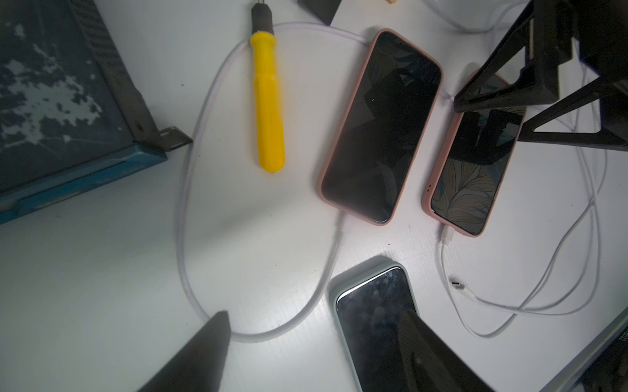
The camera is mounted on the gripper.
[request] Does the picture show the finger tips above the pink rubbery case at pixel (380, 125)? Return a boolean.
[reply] False.
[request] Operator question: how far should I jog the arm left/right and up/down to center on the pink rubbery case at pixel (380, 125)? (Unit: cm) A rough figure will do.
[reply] 6 cm right; 5 cm up.
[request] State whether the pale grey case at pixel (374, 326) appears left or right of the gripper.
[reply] Right.
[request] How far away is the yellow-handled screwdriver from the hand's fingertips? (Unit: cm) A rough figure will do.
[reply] About 13 cm.
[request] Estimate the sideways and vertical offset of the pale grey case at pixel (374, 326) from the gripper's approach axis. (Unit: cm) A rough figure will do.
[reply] 5 cm right; 9 cm down.
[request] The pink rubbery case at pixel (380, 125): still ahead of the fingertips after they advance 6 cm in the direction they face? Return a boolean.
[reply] True
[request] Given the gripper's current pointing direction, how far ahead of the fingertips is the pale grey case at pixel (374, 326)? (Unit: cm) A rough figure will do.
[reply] About 6 cm.
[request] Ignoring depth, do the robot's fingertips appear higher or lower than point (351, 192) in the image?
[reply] Lower.
